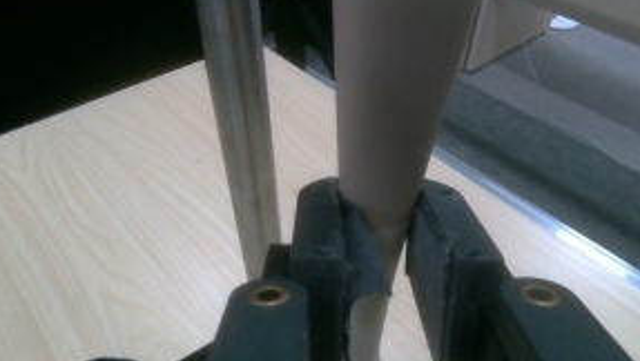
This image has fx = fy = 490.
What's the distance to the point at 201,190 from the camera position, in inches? ~19.5 inches
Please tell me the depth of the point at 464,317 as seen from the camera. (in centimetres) ~7.7 centimetres
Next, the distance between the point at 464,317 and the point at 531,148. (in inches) ~61.8 inches
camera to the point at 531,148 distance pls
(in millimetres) ~1505 millimetres
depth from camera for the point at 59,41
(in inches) ~29.6 inches
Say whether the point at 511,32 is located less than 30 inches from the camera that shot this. no
